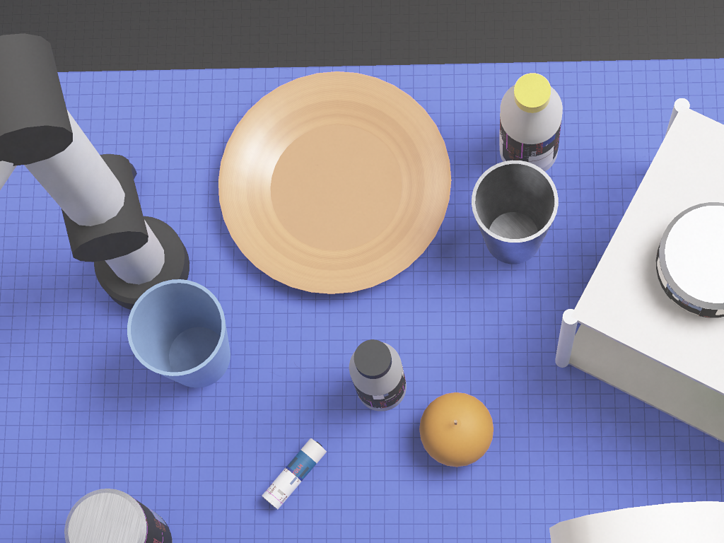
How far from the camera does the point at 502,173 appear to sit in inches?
56.33

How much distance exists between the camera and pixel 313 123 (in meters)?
1.544

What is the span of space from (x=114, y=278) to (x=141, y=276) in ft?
0.111

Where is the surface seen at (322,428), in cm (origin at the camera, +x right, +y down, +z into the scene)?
(-3.4, 13.6, 147.6)

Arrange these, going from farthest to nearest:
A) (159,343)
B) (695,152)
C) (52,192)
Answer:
(159,343) > (695,152) > (52,192)

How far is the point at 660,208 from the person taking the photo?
133.9 centimetres

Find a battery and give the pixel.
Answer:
(294, 473)

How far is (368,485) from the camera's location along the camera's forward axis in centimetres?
146.0

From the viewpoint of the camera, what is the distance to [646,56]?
225.8cm

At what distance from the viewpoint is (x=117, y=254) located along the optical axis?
1364 millimetres

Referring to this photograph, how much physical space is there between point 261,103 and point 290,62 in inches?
30.25

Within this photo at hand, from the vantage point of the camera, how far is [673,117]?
1377 millimetres

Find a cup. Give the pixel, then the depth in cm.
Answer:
[514, 209], 150.5 cm

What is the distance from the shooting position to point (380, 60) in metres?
2.284

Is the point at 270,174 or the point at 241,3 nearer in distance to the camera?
the point at 270,174

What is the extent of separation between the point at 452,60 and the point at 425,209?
2.647 ft

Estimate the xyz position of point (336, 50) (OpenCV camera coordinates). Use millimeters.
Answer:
(-35, -298, 2293)

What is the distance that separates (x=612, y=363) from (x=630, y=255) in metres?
0.164

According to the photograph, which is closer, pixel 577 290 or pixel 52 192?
pixel 52 192
